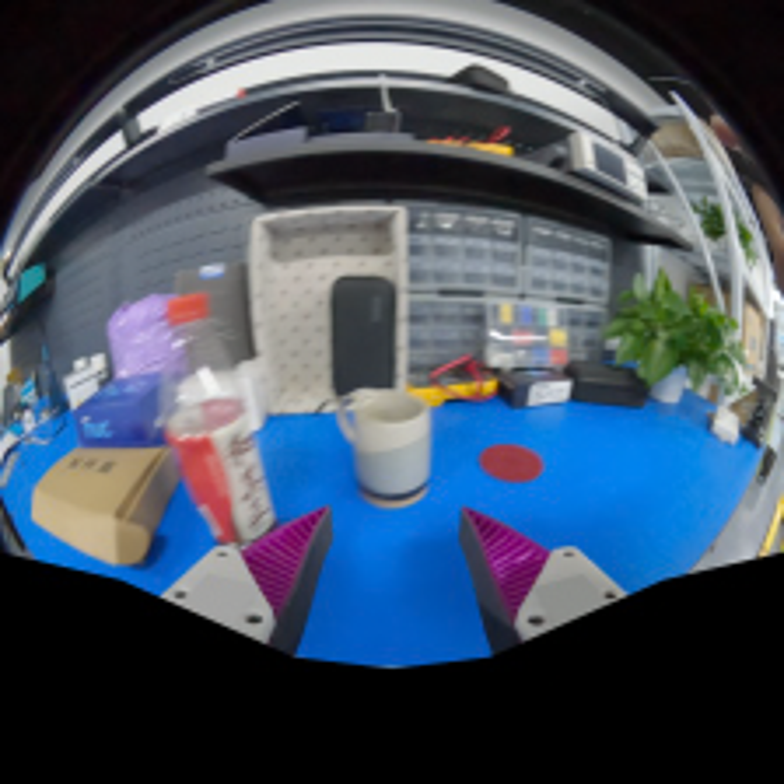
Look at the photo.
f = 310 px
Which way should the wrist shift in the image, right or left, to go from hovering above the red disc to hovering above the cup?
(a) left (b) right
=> a
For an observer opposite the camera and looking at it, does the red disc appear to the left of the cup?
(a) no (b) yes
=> b
